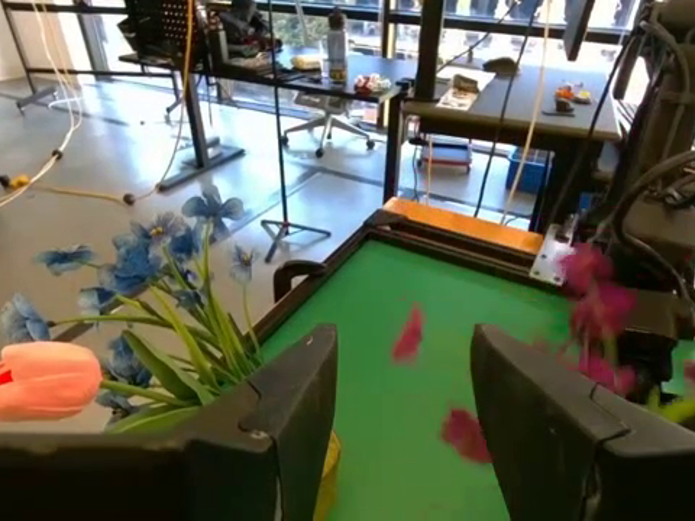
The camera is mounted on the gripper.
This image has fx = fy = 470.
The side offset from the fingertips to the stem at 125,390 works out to 13.9 cm to the left.
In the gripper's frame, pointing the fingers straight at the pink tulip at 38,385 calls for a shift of 14.5 cm to the left and 5.7 cm down.
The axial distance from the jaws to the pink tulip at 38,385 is 6.6 cm.
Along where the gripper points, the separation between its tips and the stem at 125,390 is 11.6 cm.
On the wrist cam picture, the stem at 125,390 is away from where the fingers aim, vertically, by 9.3 cm down.
